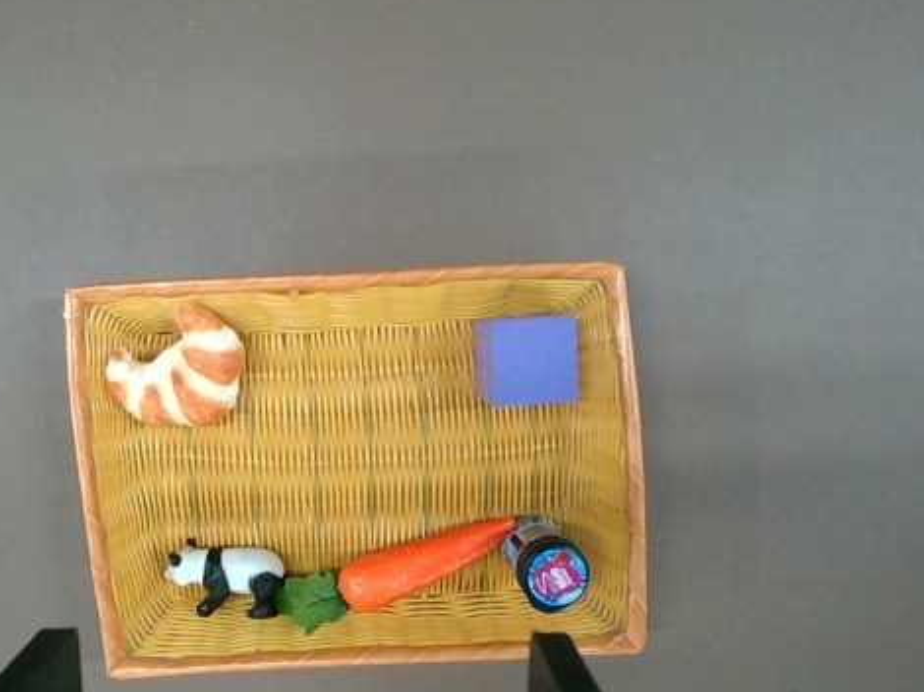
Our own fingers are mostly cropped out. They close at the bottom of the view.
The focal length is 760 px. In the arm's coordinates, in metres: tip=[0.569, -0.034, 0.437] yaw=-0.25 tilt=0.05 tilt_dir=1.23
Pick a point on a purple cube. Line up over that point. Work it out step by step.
Purple cube: at (527, 352)
Where the gripper would land: (338, 446)
Offset right in the image: about 0.136 m
Offset up in the image: about 0.071 m
Image right, in the arm's axes = (cos(yaw), sin(yaw)) = (cos(-0.25), sin(-0.25)) = (0.969, -0.247)
Image up, in the arm's axes = (-sin(yaw), cos(yaw)) = (0.247, 0.969)
Move = offset right * image right + offset up * image up = 0.136 * (0.969, -0.247) + 0.071 * (0.247, 0.969) = (0.149, 0.035) m
Target = tip + move = (0.569, -0.034) + (0.149, 0.035) = (0.718, 0.001) m
Distance to move = sqrt(0.149^2 + 0.035^2) = 0.153 m
Already lined up (within 0.02 m)? 0.153 >= 0.02, so no
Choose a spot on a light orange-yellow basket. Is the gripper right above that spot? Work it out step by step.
Light orange-yellow basket: at (360, 445)
Where the gripper would land: (338, 446)
Offset right in the image: about 0.017 m
Offset up in the image: about 0.000 m
Image right, in the arm's axes = (cos(yaw), sin(yaw)) = (cos(-0.25), sin(-0.25)) = (0.969, -0.247)
Image up, in the arm's axes = (-sin(yaw), cos(yaw)) = (0.247, 0.969)
Move = offset right * image right + offset up * image up = 0.017 * (0.969, -0.247) + 0.000 * (0.247, 0.969) = (0.016, -0.004) m
Target = tip + move = (0.569, -0.034) + (0.016, -0.004) = (0.585, -0.038) m
Distance to move = sqrt(0.016^2 + (-0.004)^2) = 0.016 m
Lined up (within 0.02 m)? 0.016 < 0.02, so yes
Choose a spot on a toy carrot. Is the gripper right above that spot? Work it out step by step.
Toy carrot: at (382, 576)
Where the gripper would land: (338, 446)
Offset right in the image: about 0.032 m
Offset up in the image: about -0.096 m
Image right, in the arm's axes = (cos(yaw), sin(yaw)) = (cos(-0.25), sin(-0.25)) = (0.969, -0.247)
Image up, in the arm's axes = (-sin(yaw), cos(yaw)) = (0.247, 0.969)
Move = offset right * image right + offset up * image up = 0.032 * (0.969, -0.247) + (-0.096) * (0.247, 0.969) = (0.007, -0.101) m
Target = tip + move = (0.569, -0.034) + (0.007, -0.101) = (0.576, -0.135) m
Distance to move = sqrt(0.007^2 + (-0.101)^2) = 0.101 m
Lined up (within 0.02 m)? 0.101 >= 0.02, so no
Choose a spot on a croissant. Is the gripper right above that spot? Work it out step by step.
Croissant: at (191, 386)
Where the gripper would land: (338, 446)
Offset right in the image: about -0.104 m
Offset up in the image: about 0.051 m
Image right, in the arm's axes = (cos(yaw), sin(yaw)) = (cos(-0.25), sin(-0.25)) = (0.969, -0.247)
Image up, in the arm's axes = (-sin(yaw), cos(yaw)) = (0.247, 0.969)
Move = offset right * image right + offset up * image up = -0.104 * (0.969, -0.247) + 0.051 * (0.247, 0.969) = (-0.088, 0.075) m
Target = tip + move = (0.569, -0.034) + (-0.088, 0.075) = (0.481, 0.041) m
Distance to move = sqrt((-0.088)^2 + 0.075^2) = 0.116 m
Lined up (within 0.02 m)? 0.116 >= 0.02, so no
